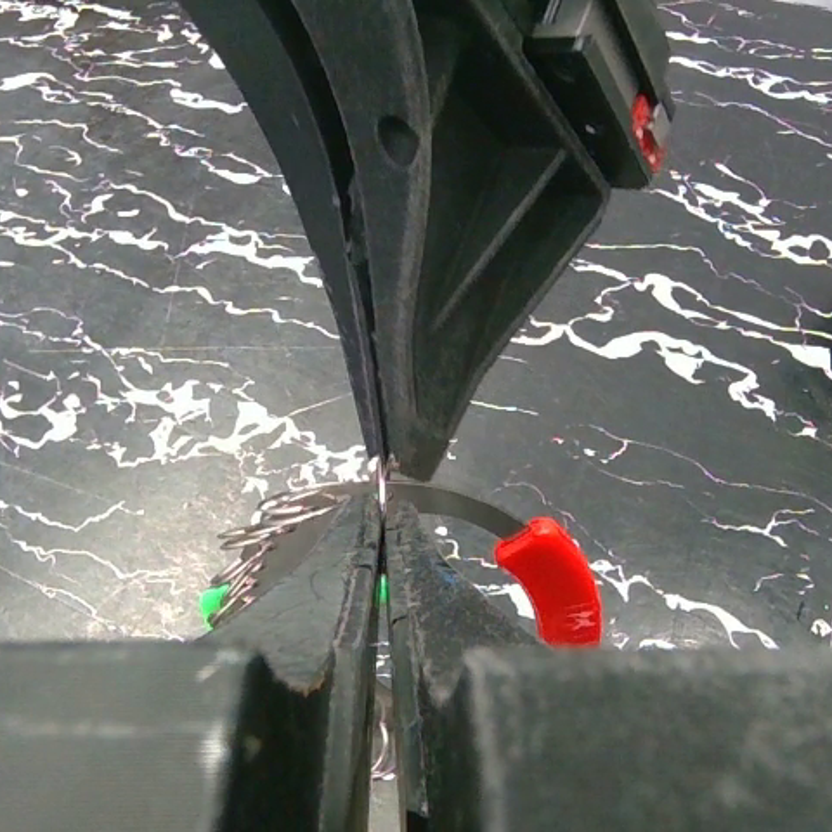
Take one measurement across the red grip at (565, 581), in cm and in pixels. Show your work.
True size ≈ 1.6 cm
Opposite edges: (531, 602), (589, 567)
Size in the image = √((589 − 531)² + (602 − 567)²) = 68 px
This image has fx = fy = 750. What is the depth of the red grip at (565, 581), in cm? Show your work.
Distance from the camera = focal length × true size ÷ size in the image = 750 × 1.6 ÷ 68 = 17.6 cm
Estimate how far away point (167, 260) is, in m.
0.385
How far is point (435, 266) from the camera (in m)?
0.154
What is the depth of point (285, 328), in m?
0.357
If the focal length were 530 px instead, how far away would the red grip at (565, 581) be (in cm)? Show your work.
Distance from the camera = focal length × true size ÷ size in the image = 530 × 1.6 ÷ 68 = 12.5 cm
